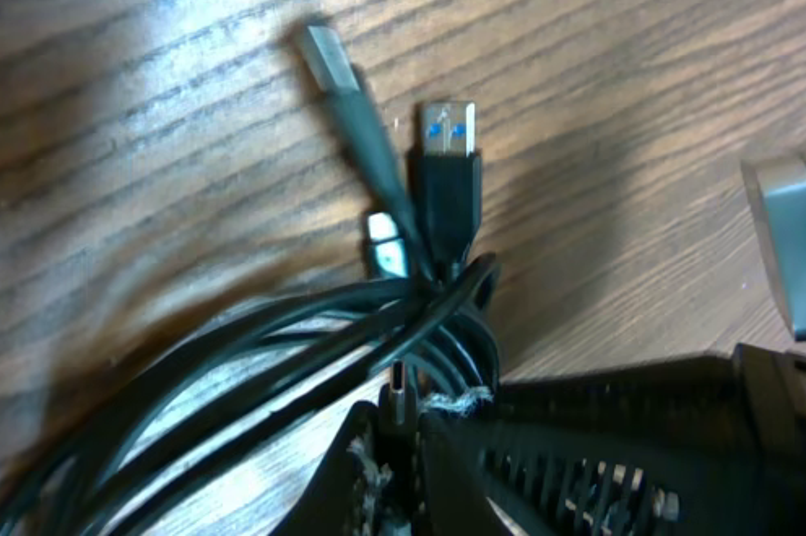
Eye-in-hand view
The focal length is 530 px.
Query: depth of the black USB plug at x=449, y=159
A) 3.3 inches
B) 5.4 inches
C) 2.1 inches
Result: B
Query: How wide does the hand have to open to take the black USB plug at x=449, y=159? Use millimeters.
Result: 17 millimeters
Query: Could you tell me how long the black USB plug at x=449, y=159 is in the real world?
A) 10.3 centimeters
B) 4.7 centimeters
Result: B
